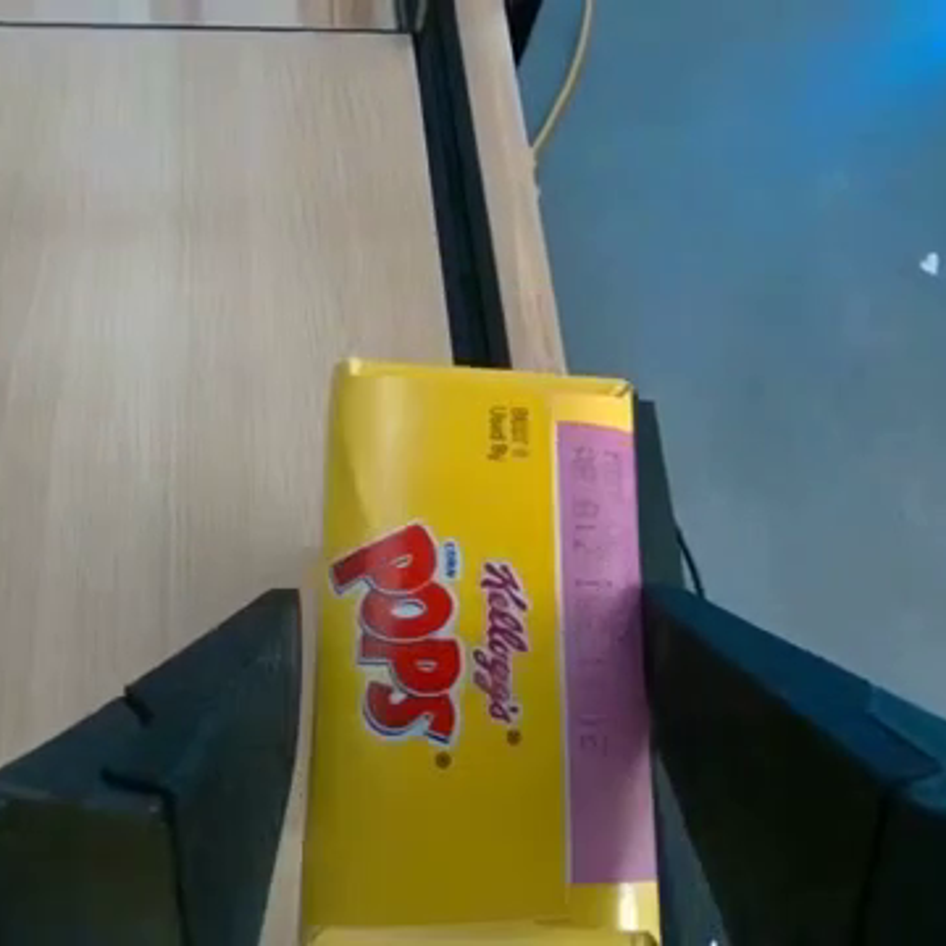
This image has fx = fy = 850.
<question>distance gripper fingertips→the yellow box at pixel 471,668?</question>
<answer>The distance separating the yellow box at pixel 471,668 from the fingertips is 1.2 centimetres.</answer>
